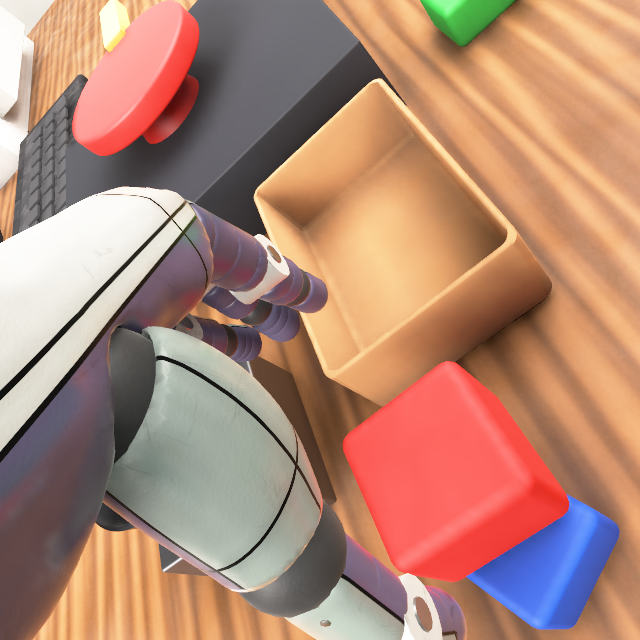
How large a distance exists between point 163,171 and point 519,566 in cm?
41.2

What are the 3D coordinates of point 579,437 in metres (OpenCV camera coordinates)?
(0.123, 0.056, 0.264)

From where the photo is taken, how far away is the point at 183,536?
85mm

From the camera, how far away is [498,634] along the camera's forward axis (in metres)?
0.251

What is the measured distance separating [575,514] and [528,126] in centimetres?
24.6

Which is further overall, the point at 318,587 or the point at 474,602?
the point at 474,602

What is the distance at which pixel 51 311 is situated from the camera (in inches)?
2.82

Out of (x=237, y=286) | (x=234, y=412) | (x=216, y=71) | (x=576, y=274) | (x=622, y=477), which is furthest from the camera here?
(x=216, y=71)

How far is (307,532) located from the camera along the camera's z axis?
0.095 m

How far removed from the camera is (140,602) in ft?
1.296

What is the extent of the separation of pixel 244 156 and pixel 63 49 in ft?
3.262

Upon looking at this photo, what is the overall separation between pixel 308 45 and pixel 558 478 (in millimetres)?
346

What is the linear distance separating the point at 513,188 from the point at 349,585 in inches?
11.62

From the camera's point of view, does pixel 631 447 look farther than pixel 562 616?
Yes

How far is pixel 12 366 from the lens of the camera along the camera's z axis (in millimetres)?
63

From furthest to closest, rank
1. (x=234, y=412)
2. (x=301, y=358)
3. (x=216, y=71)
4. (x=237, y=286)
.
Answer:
(x=216, y=71)
(x=301, y=358)
(x=237, y=286)
(x=234, y=412)

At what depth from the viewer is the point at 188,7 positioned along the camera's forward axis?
0.814 meters

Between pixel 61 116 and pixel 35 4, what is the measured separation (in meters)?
1.328

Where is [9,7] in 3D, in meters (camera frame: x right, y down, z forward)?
(-1.013, -1.020, 1.815)

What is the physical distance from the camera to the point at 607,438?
256 millimetres

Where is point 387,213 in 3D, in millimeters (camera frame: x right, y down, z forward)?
(48, -75, 394)

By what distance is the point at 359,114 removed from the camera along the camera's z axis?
0.385m

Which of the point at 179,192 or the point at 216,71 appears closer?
the point at 179,192
